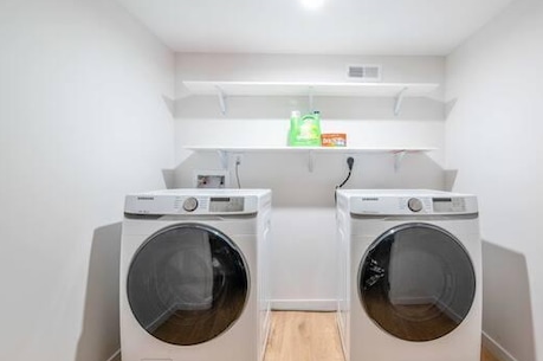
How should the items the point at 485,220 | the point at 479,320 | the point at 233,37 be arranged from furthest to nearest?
the point at 233,37
the point at 485,220
the point at 479,320

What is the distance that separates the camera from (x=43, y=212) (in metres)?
1.25

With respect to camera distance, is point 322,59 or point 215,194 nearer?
point 215,194

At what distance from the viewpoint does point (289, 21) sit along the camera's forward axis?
5.80 feet

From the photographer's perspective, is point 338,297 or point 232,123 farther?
point 232,123

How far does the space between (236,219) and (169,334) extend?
2.05ft

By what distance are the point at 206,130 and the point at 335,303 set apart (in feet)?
5.43

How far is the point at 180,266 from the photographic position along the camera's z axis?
1.44 m

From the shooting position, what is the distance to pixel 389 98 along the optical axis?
217 centimetres

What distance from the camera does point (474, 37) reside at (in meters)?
1.73

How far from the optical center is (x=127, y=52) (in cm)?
179

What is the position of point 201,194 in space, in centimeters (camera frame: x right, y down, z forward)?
(-32, 7, 145)

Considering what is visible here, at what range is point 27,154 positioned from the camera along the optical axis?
1196mm

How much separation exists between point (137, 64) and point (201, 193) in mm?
988

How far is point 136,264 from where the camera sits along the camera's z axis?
1.44m

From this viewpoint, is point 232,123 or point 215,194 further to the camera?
point 232,123

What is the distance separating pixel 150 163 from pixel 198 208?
0.79 m

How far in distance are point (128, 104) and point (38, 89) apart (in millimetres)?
564

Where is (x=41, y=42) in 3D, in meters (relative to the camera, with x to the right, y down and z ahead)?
(-0.87, -0.54, 1.26)

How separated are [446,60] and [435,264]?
1.66 meters

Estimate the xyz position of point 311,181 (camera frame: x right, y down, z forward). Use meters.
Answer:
(0.33, 0.01, 2.23)

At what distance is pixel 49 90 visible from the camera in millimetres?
1286

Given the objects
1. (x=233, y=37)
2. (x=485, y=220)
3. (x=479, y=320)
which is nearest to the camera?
(x=479, y=320)
